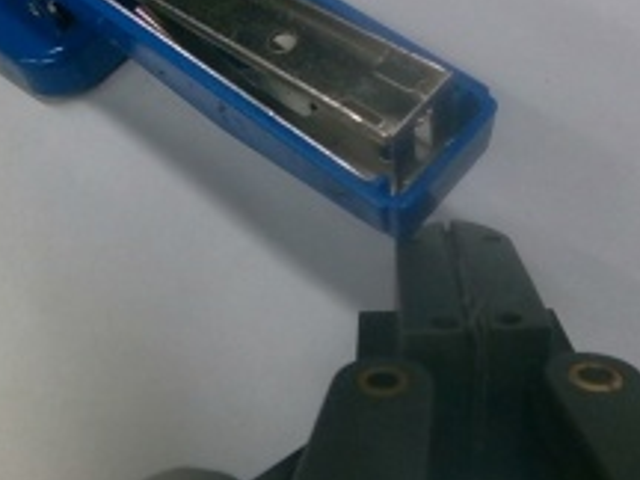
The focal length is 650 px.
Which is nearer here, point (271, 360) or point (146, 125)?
point (271, 360)

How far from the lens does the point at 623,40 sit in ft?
0.433

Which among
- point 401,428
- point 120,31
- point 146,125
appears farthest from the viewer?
point 146,125

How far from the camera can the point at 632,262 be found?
0.112 metres

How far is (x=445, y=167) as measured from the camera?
0.084 meters

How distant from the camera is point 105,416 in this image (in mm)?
114

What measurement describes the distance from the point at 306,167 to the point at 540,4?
8.0 cm

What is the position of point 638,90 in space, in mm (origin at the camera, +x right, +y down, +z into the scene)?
(66, -31, 126)

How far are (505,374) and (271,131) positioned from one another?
0.153 ft

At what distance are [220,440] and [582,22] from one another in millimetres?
112

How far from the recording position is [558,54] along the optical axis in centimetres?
13.2

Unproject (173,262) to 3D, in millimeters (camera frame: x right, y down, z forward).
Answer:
(-27, 4, 124)

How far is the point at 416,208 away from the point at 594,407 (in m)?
0.036

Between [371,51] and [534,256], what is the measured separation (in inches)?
2.01

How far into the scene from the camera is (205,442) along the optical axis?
0.110 m

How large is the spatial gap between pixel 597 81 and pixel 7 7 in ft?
0.403

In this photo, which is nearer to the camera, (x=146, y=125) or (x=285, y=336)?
(x=285, y=336)

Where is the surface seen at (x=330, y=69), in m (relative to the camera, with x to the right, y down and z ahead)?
(0.002, -0.024, 0.090)

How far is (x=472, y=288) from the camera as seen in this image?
0.081 metres

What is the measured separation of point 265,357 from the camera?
11.4cm

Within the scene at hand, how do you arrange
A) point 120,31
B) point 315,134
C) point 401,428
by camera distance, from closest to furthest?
point 401,428 < point 315,134 < point 120,31

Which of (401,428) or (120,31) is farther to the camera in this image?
(120,31)

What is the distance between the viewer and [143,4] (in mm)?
108
